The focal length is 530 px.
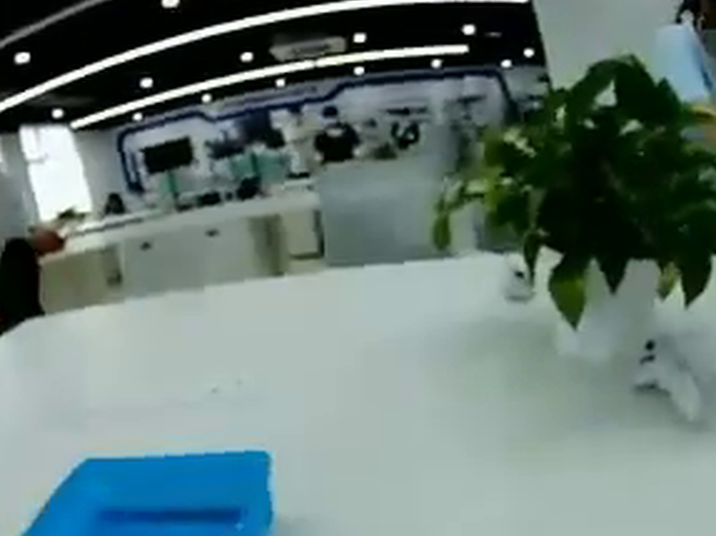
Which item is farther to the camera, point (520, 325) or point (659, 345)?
point (520, 325)

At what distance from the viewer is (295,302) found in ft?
3.623

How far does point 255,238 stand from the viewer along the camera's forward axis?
9.228 ft

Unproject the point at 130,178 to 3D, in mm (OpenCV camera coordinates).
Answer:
(-2271, -1011, 5080)

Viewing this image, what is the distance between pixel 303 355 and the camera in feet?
2.550

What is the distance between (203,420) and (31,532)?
11.80 inches

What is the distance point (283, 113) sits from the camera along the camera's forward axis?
5337 millimetres

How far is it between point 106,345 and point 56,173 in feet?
14.619

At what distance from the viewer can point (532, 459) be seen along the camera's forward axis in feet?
1.504

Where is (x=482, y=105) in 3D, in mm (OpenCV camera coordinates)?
(1401, -1763, 5422)

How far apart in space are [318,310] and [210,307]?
272 mm

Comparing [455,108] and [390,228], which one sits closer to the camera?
[390,228]

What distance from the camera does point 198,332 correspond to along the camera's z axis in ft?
3.091

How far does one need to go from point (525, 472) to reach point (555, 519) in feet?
0.241

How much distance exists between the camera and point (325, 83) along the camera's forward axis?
5387 millimetres

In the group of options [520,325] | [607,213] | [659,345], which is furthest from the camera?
[520,325]

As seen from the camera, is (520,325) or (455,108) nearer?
(520,325)

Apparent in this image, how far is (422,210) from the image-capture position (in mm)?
1803

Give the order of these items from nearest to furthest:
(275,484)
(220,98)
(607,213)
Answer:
1. (275,484)
2. (607,213)
3. (220,98)

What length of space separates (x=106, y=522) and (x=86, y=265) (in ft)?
10.178

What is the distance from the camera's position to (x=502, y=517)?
376 millimetres

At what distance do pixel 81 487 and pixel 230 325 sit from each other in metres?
0.642

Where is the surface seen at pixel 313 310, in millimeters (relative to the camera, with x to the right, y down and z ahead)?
(-89, 84, 1037)
